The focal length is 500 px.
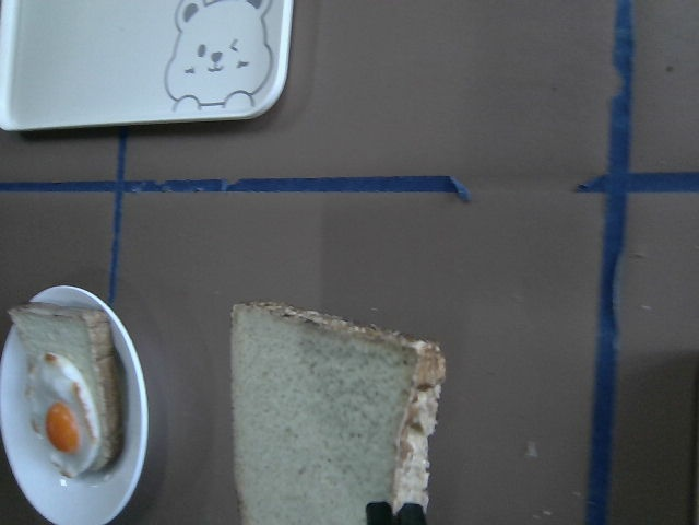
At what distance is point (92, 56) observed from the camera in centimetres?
48.8

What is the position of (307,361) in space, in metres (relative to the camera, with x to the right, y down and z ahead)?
(-0.014, 0.033, 0.167)

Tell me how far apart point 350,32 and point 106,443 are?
0.369 metres

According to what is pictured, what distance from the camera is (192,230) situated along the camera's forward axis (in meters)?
0.411

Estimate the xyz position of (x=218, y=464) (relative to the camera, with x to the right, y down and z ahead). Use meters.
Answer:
(-0.100, 0.154, 0.384)

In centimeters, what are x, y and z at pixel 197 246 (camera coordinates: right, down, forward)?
(-12.4, -1.1, 40.8)

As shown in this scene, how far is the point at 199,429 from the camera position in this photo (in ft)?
1.295

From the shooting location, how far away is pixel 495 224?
0.295 metres

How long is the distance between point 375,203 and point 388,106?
6.5 cm

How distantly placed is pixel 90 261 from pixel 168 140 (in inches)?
5.60

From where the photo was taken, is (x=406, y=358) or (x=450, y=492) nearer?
(x=406, y=358)

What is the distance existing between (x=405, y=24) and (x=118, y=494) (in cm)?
40.9

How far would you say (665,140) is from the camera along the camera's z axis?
0.842ft

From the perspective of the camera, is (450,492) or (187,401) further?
(187,401)

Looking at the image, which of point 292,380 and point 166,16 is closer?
point 292,380

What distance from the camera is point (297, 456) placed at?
6.73 inches

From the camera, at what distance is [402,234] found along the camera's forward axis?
12.71 inches

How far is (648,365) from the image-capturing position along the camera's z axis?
0.835 feet

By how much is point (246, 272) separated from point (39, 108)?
0.327 m

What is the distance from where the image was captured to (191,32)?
423 mm

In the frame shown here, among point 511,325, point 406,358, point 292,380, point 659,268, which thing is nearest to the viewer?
point 406,358

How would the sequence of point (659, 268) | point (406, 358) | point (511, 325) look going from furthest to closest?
1. point (511, 325)
2. point (659, 268)
3. point (406, 358)

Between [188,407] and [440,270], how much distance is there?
0.234 meters
